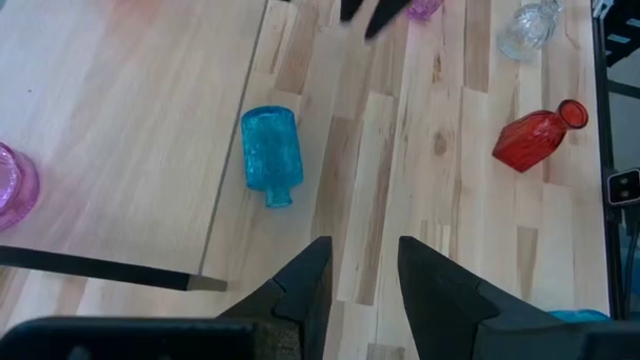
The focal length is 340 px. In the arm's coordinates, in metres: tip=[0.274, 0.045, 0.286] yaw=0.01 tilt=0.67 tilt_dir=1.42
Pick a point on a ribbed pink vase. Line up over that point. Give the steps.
Ribbed pink vase: pixel (19, 180)
Where the gripper would land: (316, 287)
Offset right in the image ≈ -0.209 m
Offset up in the image ≈ 0.060 m
Image right, in the arm's axes = (cos(yaw), sin(yaw)) = (cos(0.01), sin(0.01)) = (1.000, 0.010)
Image up, in the arm's axes = (-sin(yaw), cos(yaw)) = (-0.010, 1.000)
Move = offset right * image right + offset up * image up = -0.209 * (1.000, 0.010) + 0.060 * (-0.010, 1.000) = (-0.210, 0.058) m
Goal = tip + move = (0.274, 0.045) + (-0.210, 0.058) = (0.064, 0.103) m
Distance to move = sqrt((-0.210)^2 + 0.058^2) = 0.218 m
Lined up to begin with (within 0.02 m)? 0.218 >= 0.02, so no
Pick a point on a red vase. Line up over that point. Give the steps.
Red vase: pixel (532, 137)
Where the gripper would land: (316, 287)
Offset right in the image ≈ 0.263 m
Offset up in the image ≈ 0.180 m
Image right, in the arm's axes = (cos(yaw), sin(yaw)) = (cos(0.01), sin(0.01)) = (1.000, 0.010)
Image up, in the arm's axes = (-sin(yaw), cos(yaw)) = (-0.010, 1.000)
Move = offset right * image right + offset up * image up = 0.263 * (1.000, 0.010) + 0.180 * (-0.010, 1.000) = (0.261, 0.183) m
Goal = tip + move = (0.274, 0.045) + (0.261, 0.183) = (0.535, 0.228) m
Distance to move = sqrt(0.261^2 + 0.183^2) = 0.319 m
Lined up to begin with (within 0.02 m)? 0.319 >= 0.02, so no
